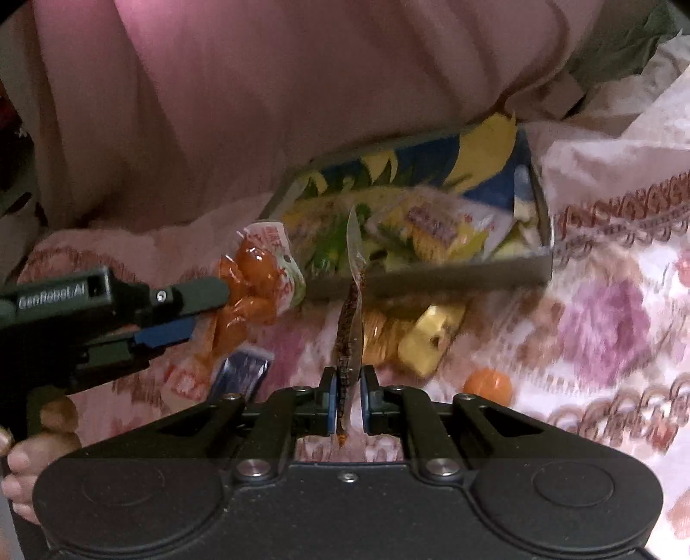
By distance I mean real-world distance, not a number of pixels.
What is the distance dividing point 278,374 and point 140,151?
782mm

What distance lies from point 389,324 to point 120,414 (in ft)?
1.272

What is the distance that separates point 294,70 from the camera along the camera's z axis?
49.3 cm

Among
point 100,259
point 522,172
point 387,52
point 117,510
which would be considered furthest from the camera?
point 100,259

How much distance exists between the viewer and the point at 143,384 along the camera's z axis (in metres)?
0.372

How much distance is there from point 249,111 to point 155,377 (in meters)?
0.531

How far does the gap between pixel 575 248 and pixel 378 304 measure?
186 mm

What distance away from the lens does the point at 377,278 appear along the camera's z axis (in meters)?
0.271

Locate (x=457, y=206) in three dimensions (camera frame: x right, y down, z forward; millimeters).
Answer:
(113, -96, 313)

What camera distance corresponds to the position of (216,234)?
20.02 inches

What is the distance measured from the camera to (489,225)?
10.63 inches

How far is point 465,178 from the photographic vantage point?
13.84 inches

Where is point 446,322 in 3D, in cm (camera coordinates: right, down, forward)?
(7.4, 1.9, 23.6)

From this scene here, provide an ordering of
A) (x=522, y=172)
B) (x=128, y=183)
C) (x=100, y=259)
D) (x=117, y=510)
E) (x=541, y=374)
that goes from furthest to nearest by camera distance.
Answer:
1. (x=128, y=183)
2. (x=100, y=259)
3. (x=522, y=172)
4. (x=541, y=374)
5. (x=117, y=510)

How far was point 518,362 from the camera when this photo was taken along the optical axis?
7.79 inches

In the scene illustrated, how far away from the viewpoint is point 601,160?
0.211 m

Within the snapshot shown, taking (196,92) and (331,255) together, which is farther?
(196,92)

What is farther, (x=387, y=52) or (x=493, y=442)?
(x=387, y=52)

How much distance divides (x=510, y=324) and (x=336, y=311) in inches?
6.27

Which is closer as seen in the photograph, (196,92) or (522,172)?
(522,172)

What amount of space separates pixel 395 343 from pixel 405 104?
0.416 m

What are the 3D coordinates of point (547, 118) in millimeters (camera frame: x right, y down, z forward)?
(309, -280, 374)

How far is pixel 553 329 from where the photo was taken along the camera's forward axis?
0.637 ft
